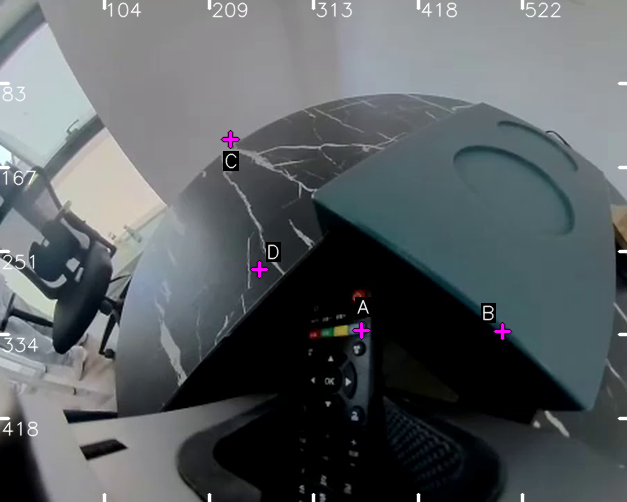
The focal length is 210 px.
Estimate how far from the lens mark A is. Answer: 9.2cm
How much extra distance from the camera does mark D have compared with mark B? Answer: 12.1cm
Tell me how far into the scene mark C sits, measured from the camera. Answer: 123.2cm
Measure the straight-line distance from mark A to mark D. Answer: 10.4cm
